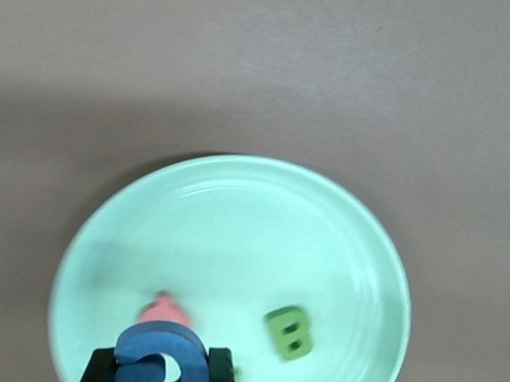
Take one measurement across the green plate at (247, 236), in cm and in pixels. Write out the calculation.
Real size ≈ 18.8 cm
Edge pixels: (63, 259), (409, 310)
Apparent size = √((409 − 63)² + (310 − 259)²) = 350 px
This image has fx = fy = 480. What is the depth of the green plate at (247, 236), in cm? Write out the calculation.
Distance = focal length × real size / apparent size = 480 × 18.8 / 350 = 25.8 cm
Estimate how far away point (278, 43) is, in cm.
25.0
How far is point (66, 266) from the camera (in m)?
0.25
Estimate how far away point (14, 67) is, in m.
0.25
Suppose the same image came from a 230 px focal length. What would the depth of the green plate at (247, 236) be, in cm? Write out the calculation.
Distance = focal length × real size / apparent size = 230 × 18.8 / 350 = 12.4 cm
